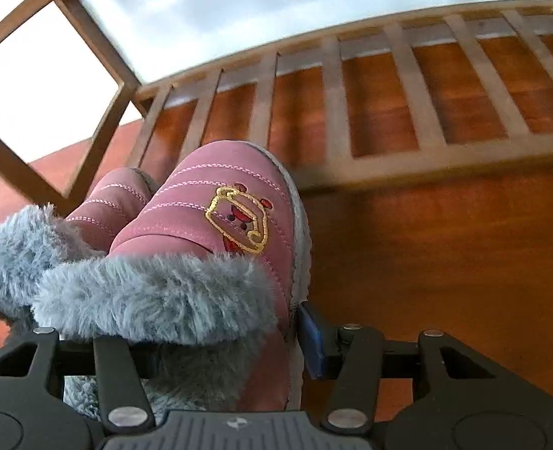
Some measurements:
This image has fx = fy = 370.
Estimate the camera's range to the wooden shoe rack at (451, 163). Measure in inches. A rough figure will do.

9 in.

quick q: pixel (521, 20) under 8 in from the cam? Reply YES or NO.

NO.

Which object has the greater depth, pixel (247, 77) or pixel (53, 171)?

Pixel (53, 171).

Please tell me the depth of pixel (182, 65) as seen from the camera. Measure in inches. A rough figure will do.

17 in.

